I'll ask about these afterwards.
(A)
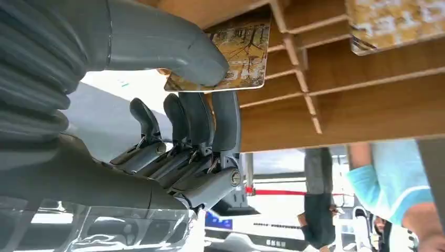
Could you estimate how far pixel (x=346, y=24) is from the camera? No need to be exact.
Roughly 142 mm
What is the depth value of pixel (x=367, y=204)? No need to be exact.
Roughly 814 mm
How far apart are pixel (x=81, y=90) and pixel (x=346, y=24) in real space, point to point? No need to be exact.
Roughly 2296 mm
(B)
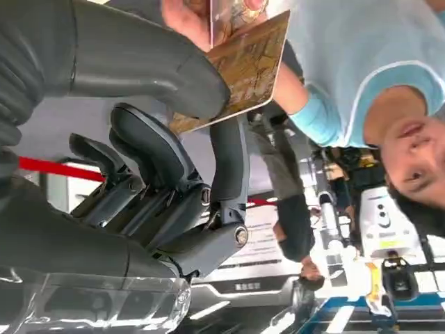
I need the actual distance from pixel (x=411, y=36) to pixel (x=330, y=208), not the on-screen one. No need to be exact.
Roughly 1168 mm
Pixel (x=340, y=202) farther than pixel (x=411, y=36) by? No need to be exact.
Roughly 1020 mm
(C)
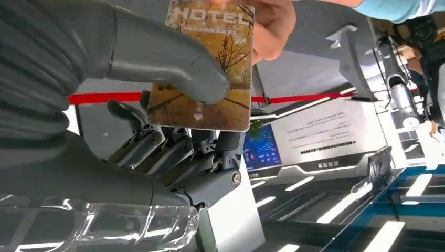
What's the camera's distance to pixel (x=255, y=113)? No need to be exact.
Roughly 1300 mm
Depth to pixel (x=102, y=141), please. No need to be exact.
Roughly 3135 mm
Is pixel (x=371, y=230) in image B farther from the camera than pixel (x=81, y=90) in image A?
No
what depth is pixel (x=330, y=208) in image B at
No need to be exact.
Roughly 1670 mm
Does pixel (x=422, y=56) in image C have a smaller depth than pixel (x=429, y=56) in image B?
No
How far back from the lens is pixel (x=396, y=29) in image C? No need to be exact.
Roughly 1301 mm
